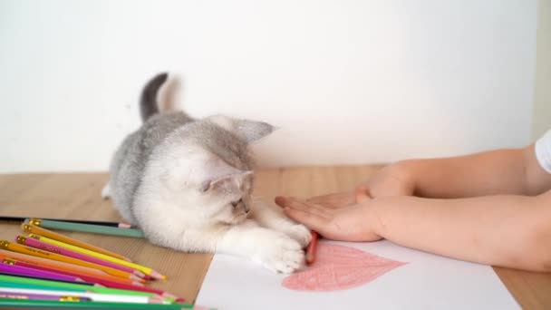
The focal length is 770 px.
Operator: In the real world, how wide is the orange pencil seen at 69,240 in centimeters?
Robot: 0.7
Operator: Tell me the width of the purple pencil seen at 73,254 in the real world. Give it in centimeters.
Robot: 0.7
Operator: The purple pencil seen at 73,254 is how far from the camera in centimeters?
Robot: 85.2
